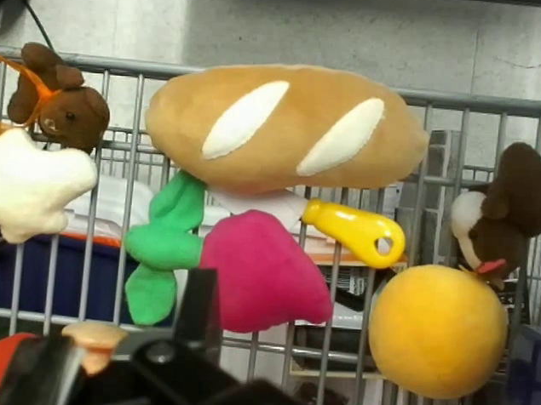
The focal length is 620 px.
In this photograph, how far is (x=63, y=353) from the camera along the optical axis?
113 mm

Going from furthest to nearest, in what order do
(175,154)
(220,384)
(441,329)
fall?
(175,154), (441,329), (220,384)

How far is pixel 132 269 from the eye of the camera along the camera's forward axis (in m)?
0.360

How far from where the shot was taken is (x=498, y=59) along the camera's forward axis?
3.461 feet

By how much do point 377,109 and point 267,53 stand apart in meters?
0.808

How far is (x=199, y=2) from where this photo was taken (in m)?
1.074

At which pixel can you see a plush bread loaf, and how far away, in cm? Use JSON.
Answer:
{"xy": [288, 128], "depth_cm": 29.1}

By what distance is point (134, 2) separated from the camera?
42.49 inches

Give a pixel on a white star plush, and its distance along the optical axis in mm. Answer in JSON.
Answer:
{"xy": [29, 184], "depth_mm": 329}

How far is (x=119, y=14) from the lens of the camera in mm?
1081

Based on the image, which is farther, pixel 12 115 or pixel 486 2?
pixel 486 2

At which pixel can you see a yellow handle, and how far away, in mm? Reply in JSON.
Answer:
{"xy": [358, 232], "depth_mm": 330}

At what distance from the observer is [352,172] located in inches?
11.88

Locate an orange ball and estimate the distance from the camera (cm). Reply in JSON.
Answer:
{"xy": [439, 331], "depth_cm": 28.8}

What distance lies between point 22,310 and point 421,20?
0.879 meters

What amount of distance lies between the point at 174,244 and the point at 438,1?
0.874 meters

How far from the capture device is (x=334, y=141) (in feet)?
0.954

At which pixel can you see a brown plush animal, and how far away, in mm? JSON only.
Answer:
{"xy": [515, 204], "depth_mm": 300}

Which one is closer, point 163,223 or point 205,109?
point 205,109

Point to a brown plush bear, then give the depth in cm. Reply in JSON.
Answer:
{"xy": [72, 110], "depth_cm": 32.7}

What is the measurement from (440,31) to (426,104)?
778 mm

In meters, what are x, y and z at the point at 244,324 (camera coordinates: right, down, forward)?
(-0.014, 0.063, 0.319)

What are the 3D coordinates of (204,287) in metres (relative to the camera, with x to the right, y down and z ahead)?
(-0.016, 0.020, 0.147)
